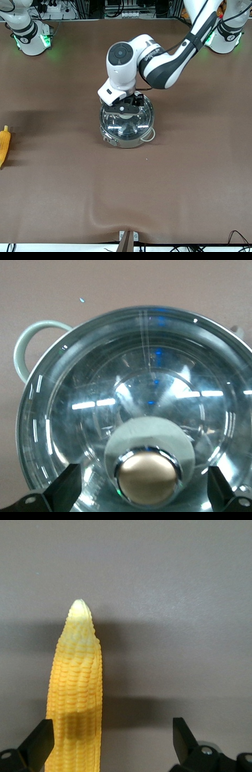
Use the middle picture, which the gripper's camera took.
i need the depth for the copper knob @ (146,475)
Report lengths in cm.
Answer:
Depth: 13.6 centimeters.
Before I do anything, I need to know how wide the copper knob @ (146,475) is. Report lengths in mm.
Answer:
Probably around 37 millimeters.
